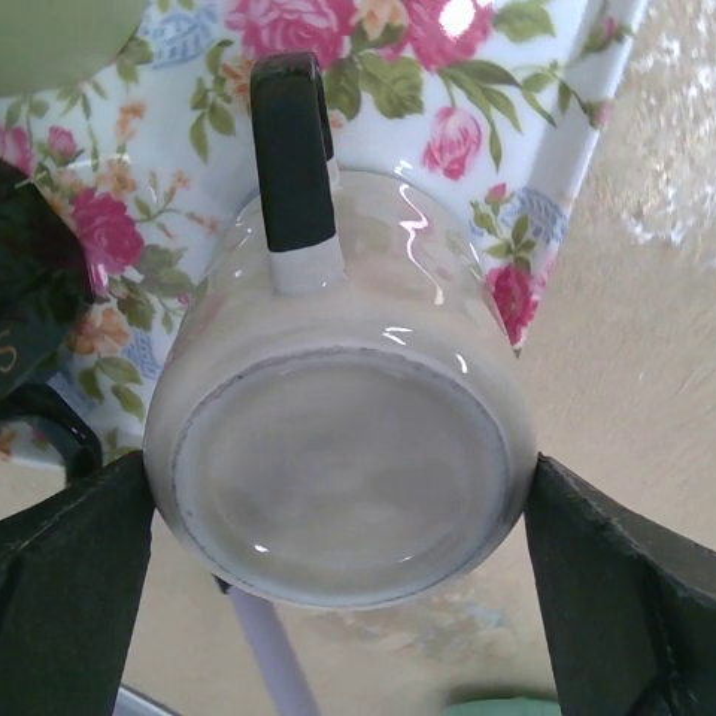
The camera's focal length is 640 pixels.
Q1. Checking: how far is the black handle at pixel 290,149 from my camera right now (m)? Number only.
A1. 0.100

Q2. real length of the black handle at pixel 290,149 (m)? Number only.
A2. 0.030

Q3. how wide the black handle at pixel 290,149 is (m)? Number only.
A3. 0.012

Q4. Taking depth into account, what's the distance between the white mug at pixel 339,463 and the black handle at pixel 290,149 (m)? Number only.
A4. 0.056

Q5. Which has the lower depth value, the floral tray at pixel 436,60 or the white mug at pixel 339,463?
A5. white mug

